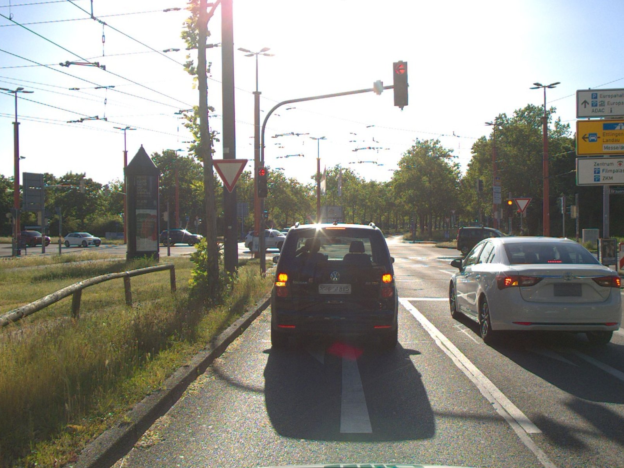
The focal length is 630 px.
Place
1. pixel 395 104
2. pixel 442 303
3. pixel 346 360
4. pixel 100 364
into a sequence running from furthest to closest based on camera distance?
pixel 395 104 → pixel 442 303 → pixel 346 360 → pixel 100 364

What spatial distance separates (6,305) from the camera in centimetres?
1288

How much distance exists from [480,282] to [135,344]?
510 centimetres

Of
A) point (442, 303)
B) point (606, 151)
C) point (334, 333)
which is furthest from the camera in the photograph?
point (606, 151)

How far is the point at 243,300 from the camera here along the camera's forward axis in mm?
12416

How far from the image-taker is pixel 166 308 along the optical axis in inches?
389

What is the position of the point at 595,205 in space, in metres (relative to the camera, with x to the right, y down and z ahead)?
(30.98, -2.93, 67.48)

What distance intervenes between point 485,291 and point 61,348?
5876 millimetres

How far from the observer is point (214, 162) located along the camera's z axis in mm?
14486

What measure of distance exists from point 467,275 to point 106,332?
5.70m

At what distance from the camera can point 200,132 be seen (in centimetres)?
1233

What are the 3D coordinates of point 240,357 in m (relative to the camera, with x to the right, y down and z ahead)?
(-0.89, 1.45, 7.83)

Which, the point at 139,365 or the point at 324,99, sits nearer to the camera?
the point at 139,365

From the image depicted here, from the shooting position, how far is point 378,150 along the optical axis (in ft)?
119

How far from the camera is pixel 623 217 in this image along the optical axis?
6993 centimetres

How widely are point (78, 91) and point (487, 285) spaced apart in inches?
715

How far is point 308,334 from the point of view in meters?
8.41

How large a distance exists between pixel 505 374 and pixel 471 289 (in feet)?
11.0

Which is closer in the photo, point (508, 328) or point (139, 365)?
point (139, 365)

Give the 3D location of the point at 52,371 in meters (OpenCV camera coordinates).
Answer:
(-2.22, 1.12, 5.51)

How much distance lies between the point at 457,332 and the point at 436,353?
165cm

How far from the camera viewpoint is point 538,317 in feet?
26.3

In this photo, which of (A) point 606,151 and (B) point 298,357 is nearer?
(B) point 298,357
